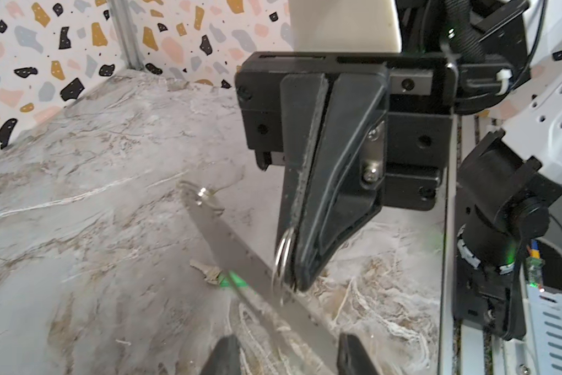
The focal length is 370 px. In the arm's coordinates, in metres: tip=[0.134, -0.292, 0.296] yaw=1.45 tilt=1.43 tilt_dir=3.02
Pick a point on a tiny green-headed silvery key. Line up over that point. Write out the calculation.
Tiny green-headed silvery key: pixel (227, 279)
Spot straight below the gripper: below the image
Gap right in the image ≈ -0.077 m
Gap up in the image ≈ 0.226 m
Image right, in the arm's axes = (cos(yaw), sin(yaw)) = (cos(1.45), sin(1.45)) = (0.121, 0.993)
Image up, in the arm's axes = (-sin(yaw), cos(yaw)) = (-0.993, 0.121)
Move = gap right × image right + gap up × image up = -0.077 × (0.121, 0.993) + 0.226 × (-0.993, 0.121) = (-0.234, -0.049) m
Goal = tip + move = (0.134, -0.292) + (-0.234, -0.049) = (-0.100, -0.341) m
Length of the move = √((-0.234)² + (-0.049)²) = 0.239 m
Lined up before the move (within 0.02 m)? 0.239 ≥ 0.02, so no
